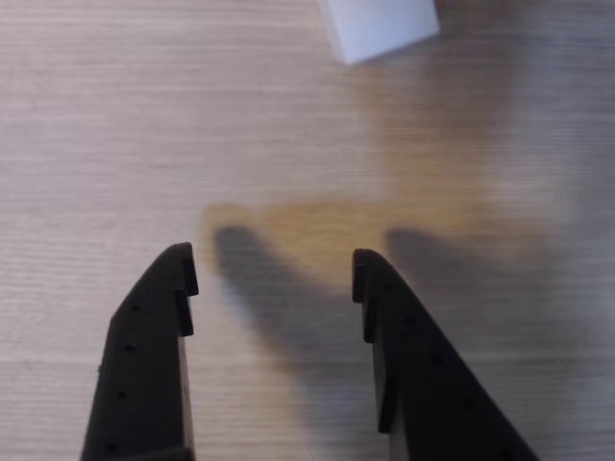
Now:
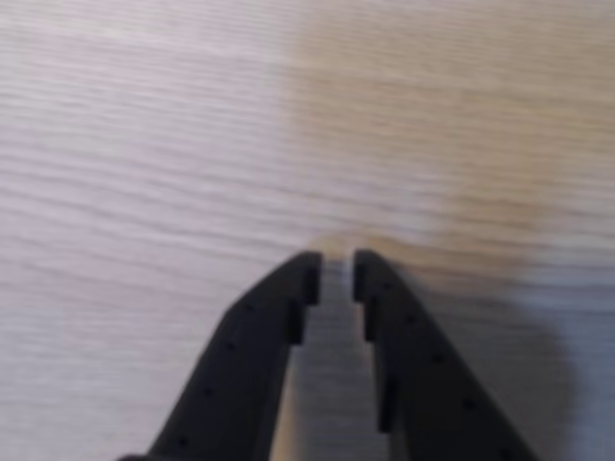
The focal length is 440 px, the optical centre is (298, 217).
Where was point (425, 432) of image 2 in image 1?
on the gripper
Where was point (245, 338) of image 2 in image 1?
on the gripper
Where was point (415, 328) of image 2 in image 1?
on the gripper
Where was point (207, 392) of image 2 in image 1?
on the gripper
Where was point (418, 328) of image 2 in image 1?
on the gripper
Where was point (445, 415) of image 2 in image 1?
on the gripper
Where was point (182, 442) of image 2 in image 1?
on the gripper
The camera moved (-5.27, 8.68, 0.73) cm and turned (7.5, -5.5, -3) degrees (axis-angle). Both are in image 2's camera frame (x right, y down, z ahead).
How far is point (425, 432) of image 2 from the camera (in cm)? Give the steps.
Same point in image 1: it moves with the camera, so can't triangulate
Depth by eye ≈ 6.5 cm
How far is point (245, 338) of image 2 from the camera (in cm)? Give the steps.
Same point in image 1: it moves with the camera, so can't triangulate
Depth by eye ≈ 8.8 cm
